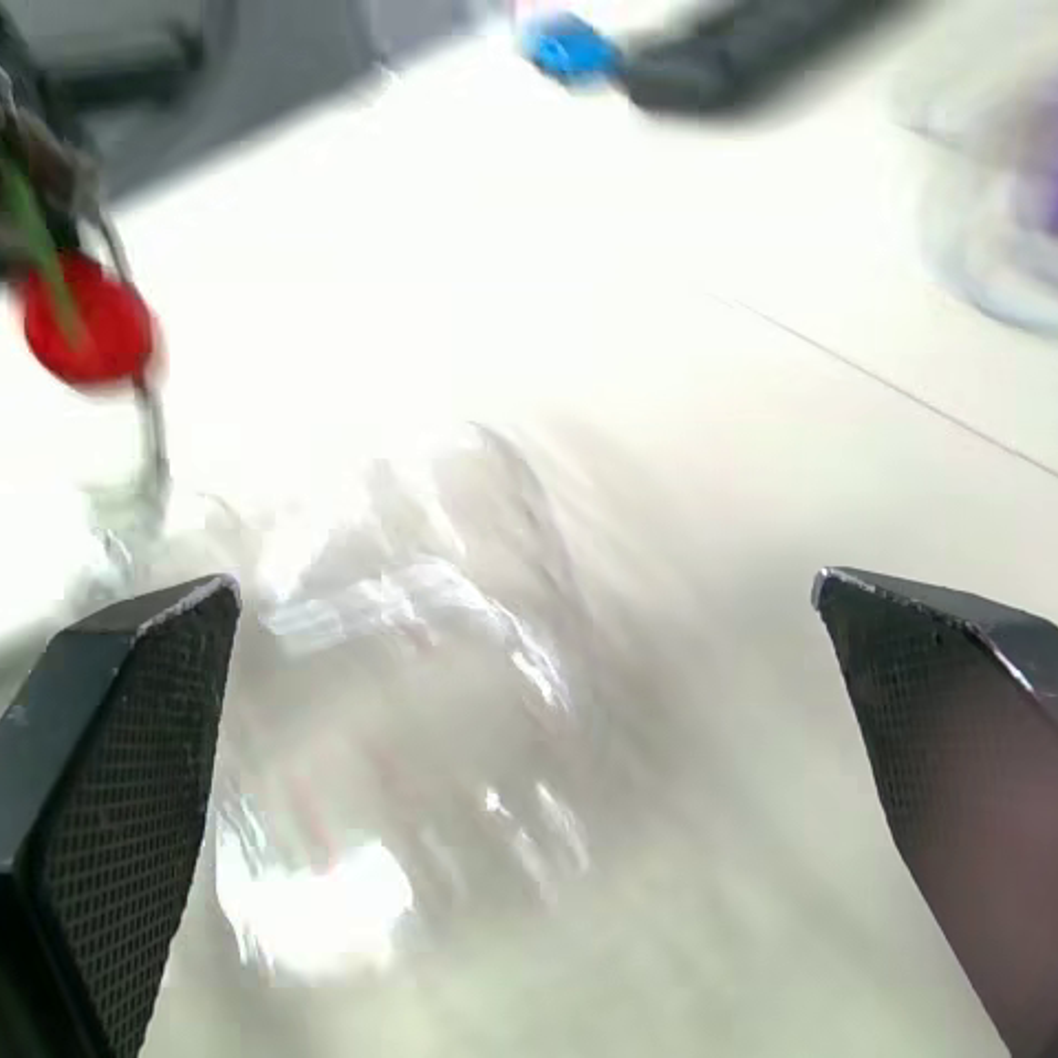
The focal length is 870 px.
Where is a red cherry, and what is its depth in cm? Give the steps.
Location: (106, 351)
Edge pixels: (34, 354), (137, 295)
Span in the image = √((137 - 34)² + (354 - 295)²) = 119 px
Real span ≈ 2.1 cm
Distance from the camera = focal length · real span / span in the image = 870 · 2.1 / 119 = 15.4 cm
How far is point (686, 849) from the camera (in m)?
0.238
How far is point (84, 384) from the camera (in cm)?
15.8
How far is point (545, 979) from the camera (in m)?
0.228
